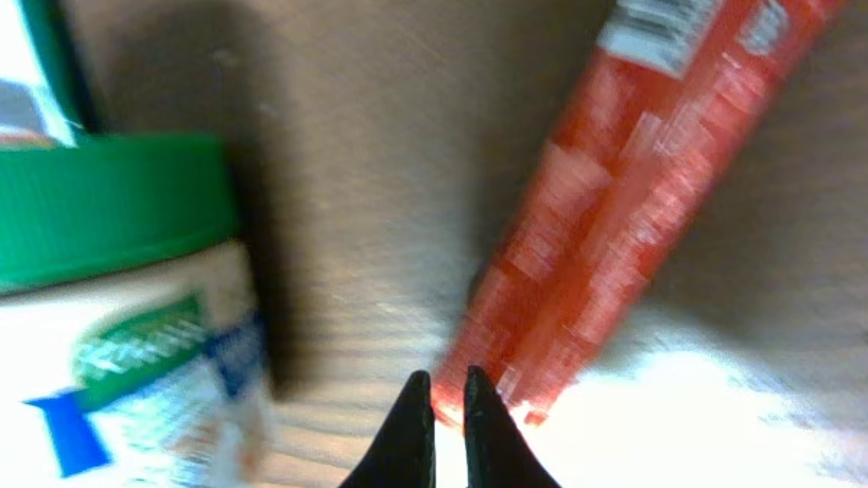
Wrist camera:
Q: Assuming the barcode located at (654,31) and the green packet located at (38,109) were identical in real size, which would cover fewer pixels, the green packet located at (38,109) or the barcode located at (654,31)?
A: The green packet.
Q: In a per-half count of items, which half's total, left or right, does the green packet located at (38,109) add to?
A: Left.
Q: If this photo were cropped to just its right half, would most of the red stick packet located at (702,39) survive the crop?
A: Yes.
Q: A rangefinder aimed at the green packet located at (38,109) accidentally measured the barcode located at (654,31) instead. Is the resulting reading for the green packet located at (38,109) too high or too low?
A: Too low.
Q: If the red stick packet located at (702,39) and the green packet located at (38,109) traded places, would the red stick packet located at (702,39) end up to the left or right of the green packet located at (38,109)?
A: Left.
